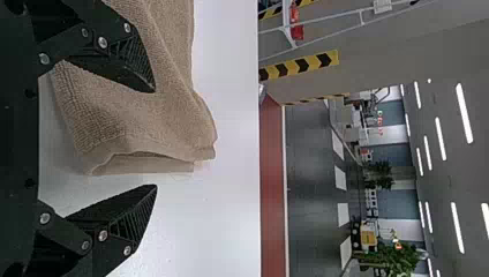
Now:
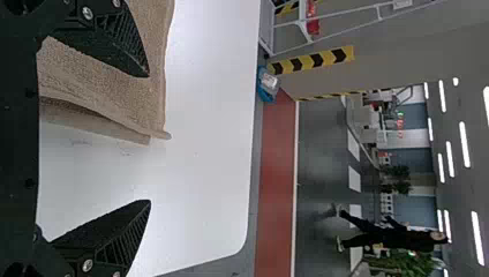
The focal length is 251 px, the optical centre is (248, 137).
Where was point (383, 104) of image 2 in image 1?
[363, 103]
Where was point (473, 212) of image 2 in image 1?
[452, 203]
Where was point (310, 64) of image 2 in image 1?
[296, 69]
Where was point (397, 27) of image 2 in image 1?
[379, 31]
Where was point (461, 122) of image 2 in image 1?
[437, 118]
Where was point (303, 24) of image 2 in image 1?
[287, 30]
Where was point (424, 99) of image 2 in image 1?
[401, 96]
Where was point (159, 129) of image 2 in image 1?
moved
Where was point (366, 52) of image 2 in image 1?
[350, 56]
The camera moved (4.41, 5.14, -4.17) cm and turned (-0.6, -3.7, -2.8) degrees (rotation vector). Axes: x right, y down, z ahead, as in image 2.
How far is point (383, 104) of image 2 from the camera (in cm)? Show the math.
Match in image 1: (363, 103)
Lens distortion: small
With the camera's turn undone = (363, 103) rotated by (0.6, 3.7, 2.8) degrees = (385, 105)
Shift in x = 385 - 383 = 2 px, too small to triangulate
Depth by eye ≈ 921.1 cm
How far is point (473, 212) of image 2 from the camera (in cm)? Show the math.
Match in image 1: (452, 203)
Lens distortion: small
With the camera's turn undone = (452, 203) rotated by (0.6, 3.7, 2.8) degrees = (476, 215)
Shift in x = 476 - 473 = 3 px, too small to triangulate
Depth by eye ≈ 648.1 cm
